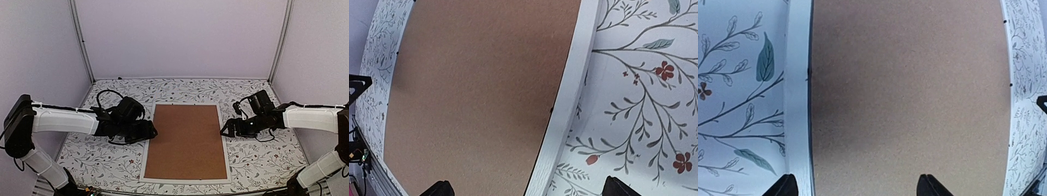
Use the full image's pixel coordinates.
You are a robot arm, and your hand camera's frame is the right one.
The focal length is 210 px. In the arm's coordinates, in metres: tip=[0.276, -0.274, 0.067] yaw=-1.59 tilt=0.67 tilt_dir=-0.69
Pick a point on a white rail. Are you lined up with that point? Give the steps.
White rail: pixel (799, 89)
Going straight down, the gripper lands at: (824, 156)
Gap right in the image ≈ -0.015 m
Gap up in the image ≈ 0.049 m
Image right, in the arm's axes = (cos(yaw), sin(yaw)) = (cos(-1.59), sin(-1.59)) = (-0.019, -1.000)
Image up, in the arm's axes = (-sin(yaw), cos(yaw)) = (1.000, -0.019)
Move = gap right × image right + gap up × image up = -0.015 × (-0.019, -1.000) + 0.049 × (1.000, -0.019) = (0.049, 0.014) m
Target = tip + move = (0.276, -0.274) + (0.049, 0.014) = (0.325, -0.260) m
Length of the move = √(0.049² + 0.014²) = 0.051 m
Lined up (within 0.02 m)? 0.051 ≥ 0.02, so no
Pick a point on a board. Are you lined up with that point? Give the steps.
Board: pixel (908, 58)
Going straight down, the gripper lands at: (824, 156)
Gap right in the image ≈ 0.076 m
Gap up in the image ≈ 0.076 m
Image right, in the arm's axes = (cos(yaw), sin(yaw)) = (cos(-1.59), sin(-1.59)) = (-0.019, -1.000)
Image up, in the arm's axes = (-sin(yaw), cos(yaw)) = (1.000, -0.019)
Move = gap right × image right + gap up × image up = 0.076 × (-0.019, -1.000) + 0.076 × (1.000, -0.019) = (0.075, -0.077) m
Target = tip + move = (0.276, -0.274) + (0.075, -0.077) = (0.351, -0.351) m
Length of the move = √(0.075² + (-0.077)²) = 0.107 m
Lined up (within 0.02 m)? 0.107 ≥ 0.02, so no
